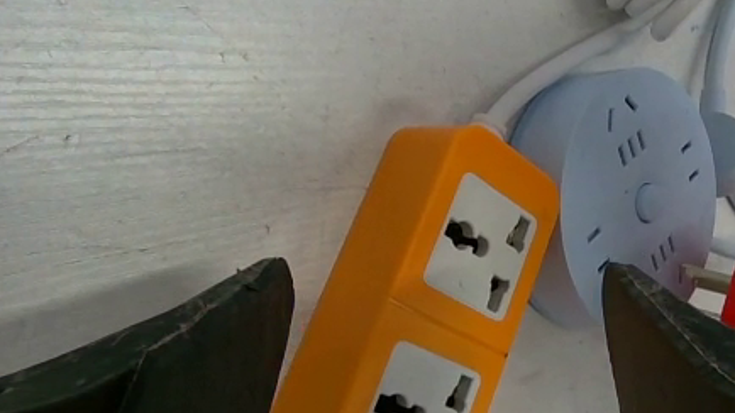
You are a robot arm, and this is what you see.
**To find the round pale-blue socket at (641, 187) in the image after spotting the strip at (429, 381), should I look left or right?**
right

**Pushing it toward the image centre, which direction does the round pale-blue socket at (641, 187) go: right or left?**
left

